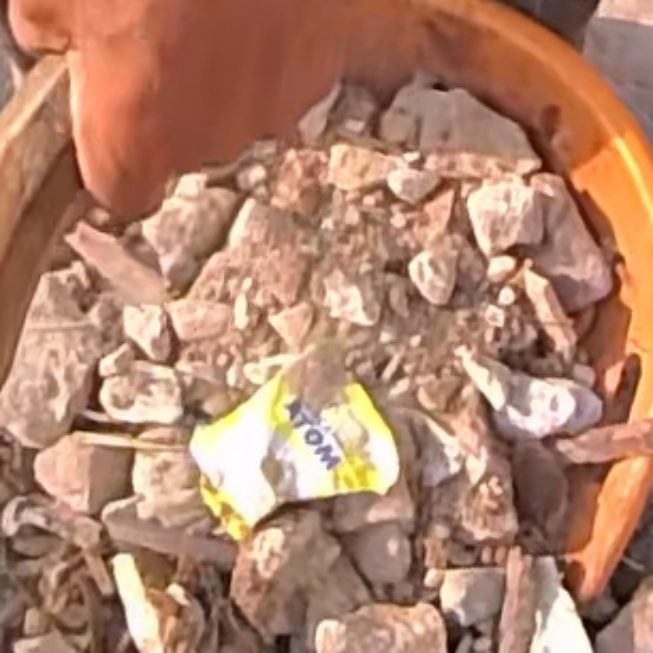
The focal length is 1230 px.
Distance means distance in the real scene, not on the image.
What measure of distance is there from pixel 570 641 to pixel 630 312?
0.696 ft

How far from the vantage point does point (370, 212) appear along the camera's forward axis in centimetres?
80.8

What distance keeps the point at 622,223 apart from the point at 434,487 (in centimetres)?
20.7

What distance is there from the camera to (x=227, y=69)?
14.47 inches

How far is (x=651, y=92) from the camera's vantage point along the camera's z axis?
91.0cm

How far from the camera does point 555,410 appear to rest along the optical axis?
2.454 feet

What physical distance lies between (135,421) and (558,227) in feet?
0.956

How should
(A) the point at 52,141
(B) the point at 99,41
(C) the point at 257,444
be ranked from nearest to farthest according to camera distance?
(B) the point at 99,41 < (A) the point at 52,141 < (C) the point at 257,444

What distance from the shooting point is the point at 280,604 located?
2.375 feet

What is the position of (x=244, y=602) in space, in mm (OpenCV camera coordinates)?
(-48, 161, 711)

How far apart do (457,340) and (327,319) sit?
8.2cm

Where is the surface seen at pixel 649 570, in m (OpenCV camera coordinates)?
(0.210, 0.159, 0.775)

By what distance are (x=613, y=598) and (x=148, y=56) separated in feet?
1.741

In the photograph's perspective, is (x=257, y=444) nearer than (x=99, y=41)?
No

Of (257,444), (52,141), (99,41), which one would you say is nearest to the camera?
(99,41)

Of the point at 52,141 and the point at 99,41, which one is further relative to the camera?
the point at 52,141

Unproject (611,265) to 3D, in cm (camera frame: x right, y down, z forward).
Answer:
(18.4, -4.0, 78.8)

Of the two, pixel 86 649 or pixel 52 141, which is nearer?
pixel 52 141

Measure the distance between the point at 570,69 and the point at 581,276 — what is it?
0.420ft

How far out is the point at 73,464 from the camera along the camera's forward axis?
752 millimetres

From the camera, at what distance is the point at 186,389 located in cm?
76.2

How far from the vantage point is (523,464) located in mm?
771

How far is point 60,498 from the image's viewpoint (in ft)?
2.476
